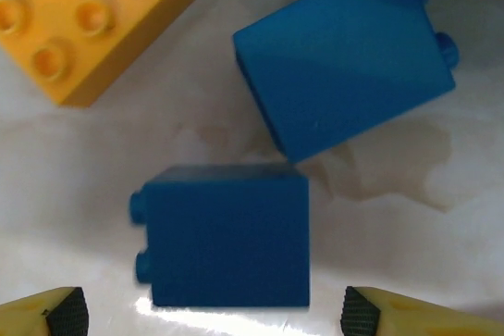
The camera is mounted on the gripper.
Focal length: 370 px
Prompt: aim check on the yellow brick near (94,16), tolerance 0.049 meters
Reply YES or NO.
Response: NO

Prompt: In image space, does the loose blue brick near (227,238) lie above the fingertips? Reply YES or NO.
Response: YES

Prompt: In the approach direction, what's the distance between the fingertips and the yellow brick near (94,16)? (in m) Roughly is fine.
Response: 0.03 meters

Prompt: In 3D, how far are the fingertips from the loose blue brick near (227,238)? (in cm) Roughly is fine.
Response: 2 centimeters

